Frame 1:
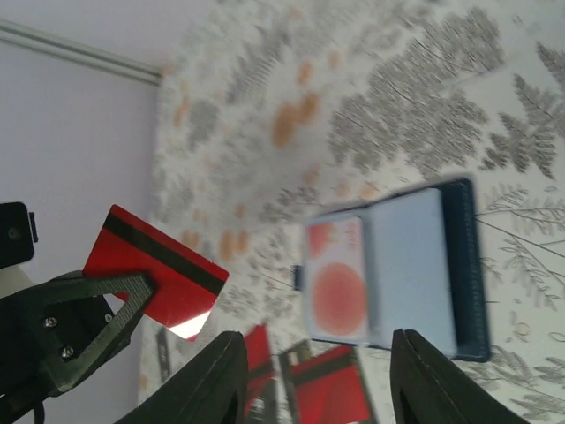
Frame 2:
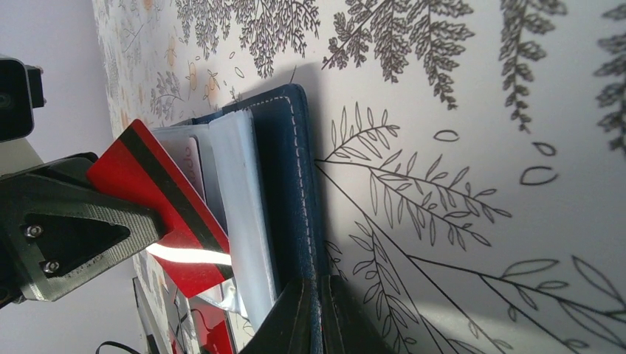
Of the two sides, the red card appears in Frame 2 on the left.
